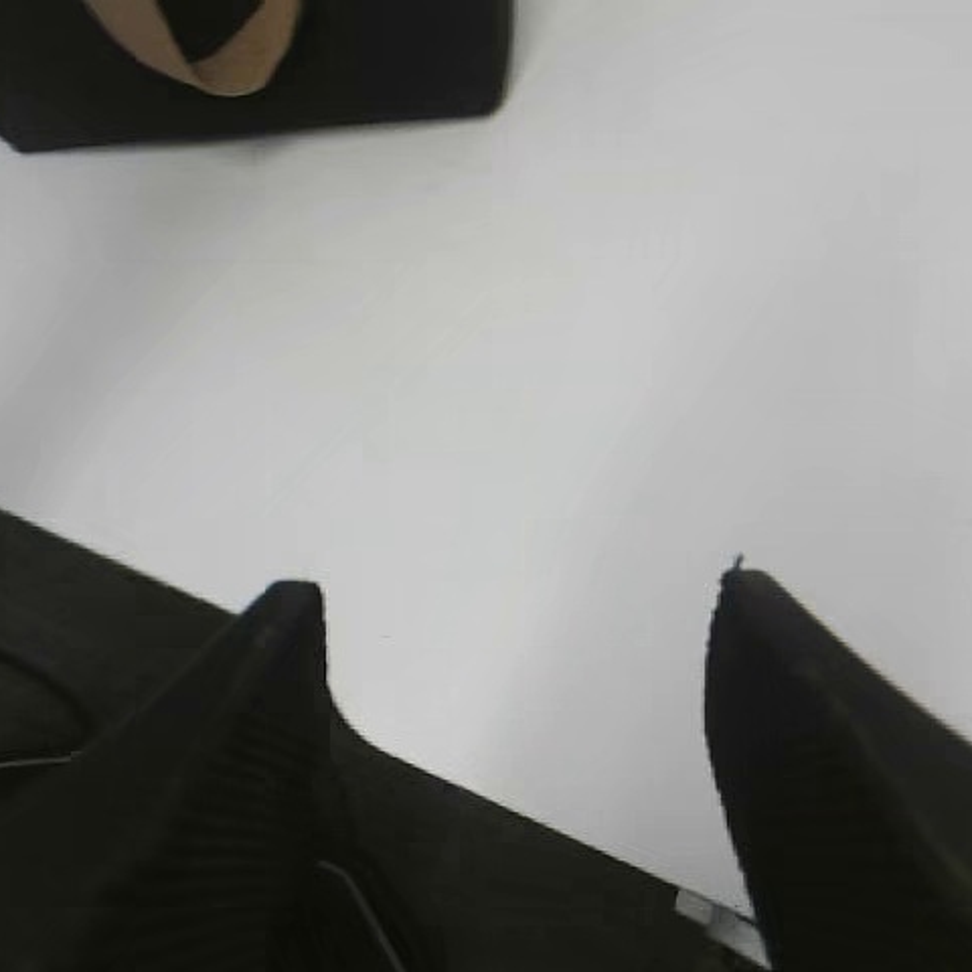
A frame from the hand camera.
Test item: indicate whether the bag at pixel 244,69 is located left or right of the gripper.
Left.
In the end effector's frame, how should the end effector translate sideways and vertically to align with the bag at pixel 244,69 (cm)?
Left 11.2 centimeters, then up 4.3 centimeters.
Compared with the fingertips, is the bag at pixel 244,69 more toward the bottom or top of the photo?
Top.
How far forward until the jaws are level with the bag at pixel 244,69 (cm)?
36.7 centimeters.
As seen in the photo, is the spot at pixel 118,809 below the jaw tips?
Yes.
